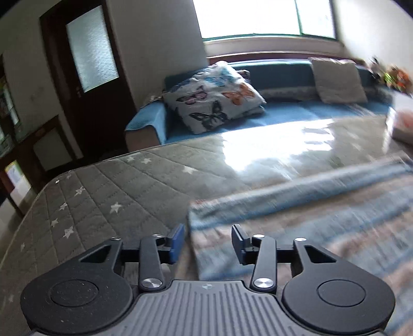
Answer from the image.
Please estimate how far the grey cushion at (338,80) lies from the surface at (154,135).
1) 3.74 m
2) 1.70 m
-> 2
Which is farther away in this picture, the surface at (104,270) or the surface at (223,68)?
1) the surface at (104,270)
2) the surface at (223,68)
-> 2
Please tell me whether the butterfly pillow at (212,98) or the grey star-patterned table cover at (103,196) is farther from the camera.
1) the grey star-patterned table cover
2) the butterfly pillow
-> 2
